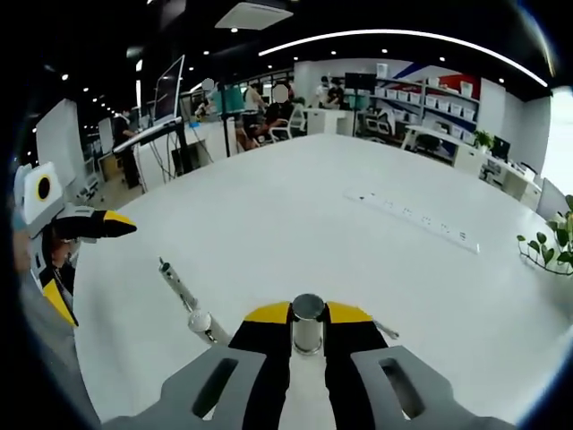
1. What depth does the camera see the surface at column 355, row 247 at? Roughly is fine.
0.25 metres
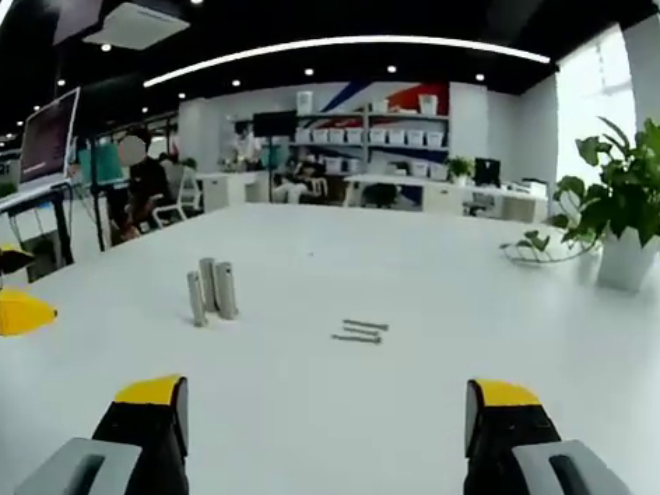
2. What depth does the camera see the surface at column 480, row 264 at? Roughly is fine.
0.53 metres
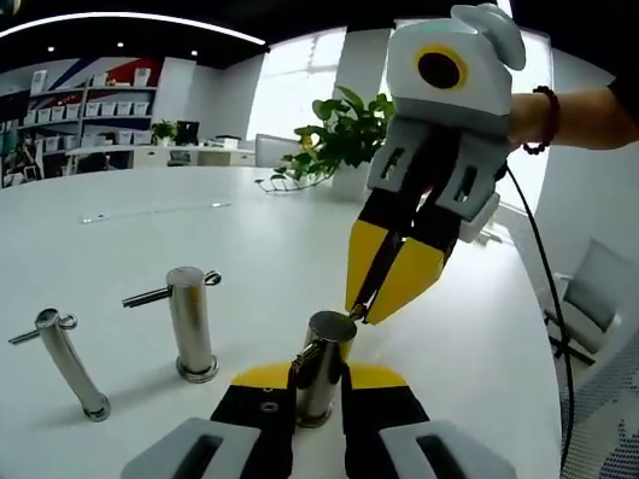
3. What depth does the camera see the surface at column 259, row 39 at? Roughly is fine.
3.36 metres
